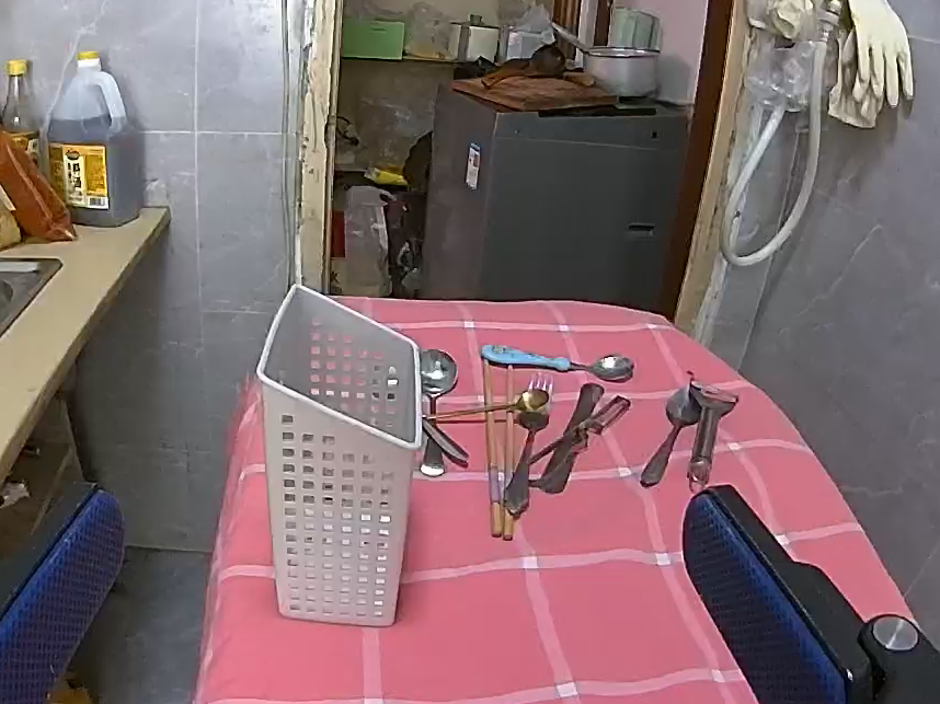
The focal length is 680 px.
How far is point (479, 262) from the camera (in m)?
1.486
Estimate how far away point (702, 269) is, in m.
1.158
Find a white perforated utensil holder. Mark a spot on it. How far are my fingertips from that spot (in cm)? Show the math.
Where the fingertips would meet: at (402, 474), depth: about 13.1 cm
White perforated utensil holder: at (337, 377), depth: about 41.8 cm
Forward = object depth - fingertip depth = 41.8 - 13.1 = 28.7 cm
Right of the fingertips: about -4.1 cm
Down from the fingertips: about 1.4 cm
Straight-line distance = sqrt(forward^2 + right^2 + down^2) = sqrt(28.7^2 + (-4.1)^2 + 1.4^2) = 29.0 cm
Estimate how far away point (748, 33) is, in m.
0.966
